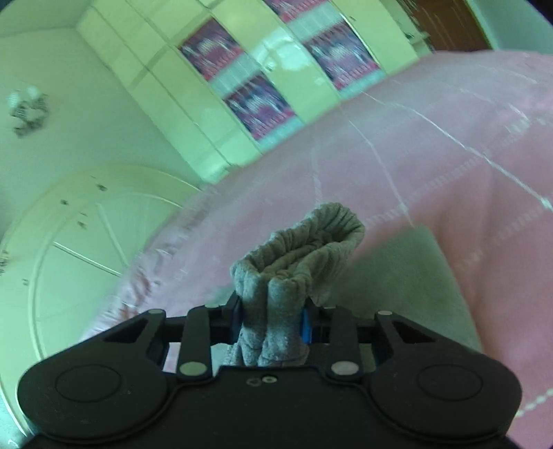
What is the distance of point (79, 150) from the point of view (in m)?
1.141

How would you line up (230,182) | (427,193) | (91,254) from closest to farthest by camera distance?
(427,193) < (91,254) < (230,182)

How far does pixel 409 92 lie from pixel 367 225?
62.1cm

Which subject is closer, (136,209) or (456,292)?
(456,292)

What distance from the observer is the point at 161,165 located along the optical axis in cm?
172.9

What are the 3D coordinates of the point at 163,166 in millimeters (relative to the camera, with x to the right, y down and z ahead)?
(-801, -512, 1760)

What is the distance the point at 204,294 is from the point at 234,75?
5.580ft

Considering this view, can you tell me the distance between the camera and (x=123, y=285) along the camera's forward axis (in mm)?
864

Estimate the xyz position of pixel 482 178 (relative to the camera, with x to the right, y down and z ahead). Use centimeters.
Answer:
(26.3, -7.1, 23.7)

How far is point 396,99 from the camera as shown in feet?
2.205

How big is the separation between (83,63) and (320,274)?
7.947ft

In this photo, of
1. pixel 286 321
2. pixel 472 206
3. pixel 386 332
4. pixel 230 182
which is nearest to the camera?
pixel 386 332

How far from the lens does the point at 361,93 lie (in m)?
1.080

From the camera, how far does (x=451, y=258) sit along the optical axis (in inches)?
8.05

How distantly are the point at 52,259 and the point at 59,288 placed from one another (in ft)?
0.437

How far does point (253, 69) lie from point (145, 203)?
3.931 ft

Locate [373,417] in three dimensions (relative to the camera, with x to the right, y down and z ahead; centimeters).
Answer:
(2.1, 3.8, 4.1)

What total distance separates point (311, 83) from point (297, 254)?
6.031ft

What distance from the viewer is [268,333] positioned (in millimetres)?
127

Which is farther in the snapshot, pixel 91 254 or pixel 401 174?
pixel 91 254

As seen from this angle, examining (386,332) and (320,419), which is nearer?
(320,419)

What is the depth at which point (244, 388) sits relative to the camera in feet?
0.171

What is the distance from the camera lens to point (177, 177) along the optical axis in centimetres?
183.3
